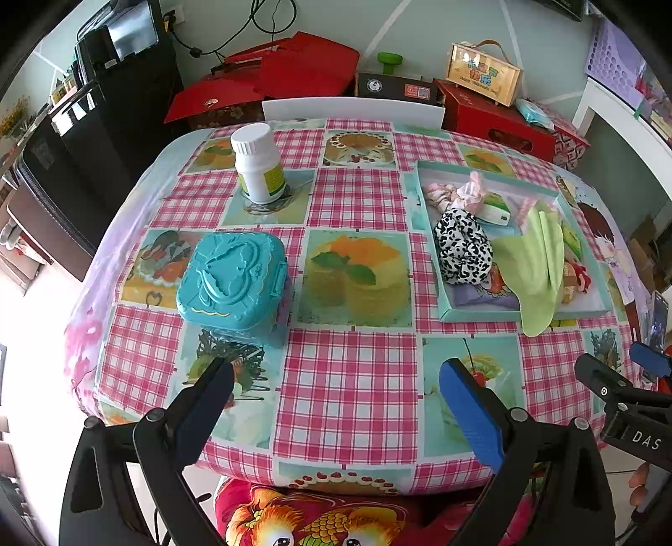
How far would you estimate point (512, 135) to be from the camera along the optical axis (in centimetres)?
45.2

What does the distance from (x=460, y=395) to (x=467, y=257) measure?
7.25 inches

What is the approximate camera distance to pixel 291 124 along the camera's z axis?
424mm

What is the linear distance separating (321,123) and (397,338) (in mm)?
417

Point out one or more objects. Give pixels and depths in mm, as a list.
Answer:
- white plastic bottle (258, 164): 268 mm
- turquoise plastic box (231, 282): 169 mm

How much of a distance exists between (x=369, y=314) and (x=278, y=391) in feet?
0.370

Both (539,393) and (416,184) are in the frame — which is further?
(416,184)

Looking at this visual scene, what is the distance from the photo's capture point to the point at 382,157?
1.210ft

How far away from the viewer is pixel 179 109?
0.472m

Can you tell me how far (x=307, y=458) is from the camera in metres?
0.182

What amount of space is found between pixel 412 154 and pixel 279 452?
1.461 feet

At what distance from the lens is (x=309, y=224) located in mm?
304

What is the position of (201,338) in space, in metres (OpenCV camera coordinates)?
(-0.140, 0.051, 0.241)

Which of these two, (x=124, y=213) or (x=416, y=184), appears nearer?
(x=416, y=184)

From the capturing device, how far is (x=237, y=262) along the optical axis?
17.8 centimetres

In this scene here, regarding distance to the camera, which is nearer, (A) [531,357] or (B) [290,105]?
(A) [531,357]

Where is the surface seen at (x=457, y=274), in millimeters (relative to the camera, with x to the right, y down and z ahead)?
(125, -15, 244)

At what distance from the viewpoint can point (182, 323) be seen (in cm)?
24.7
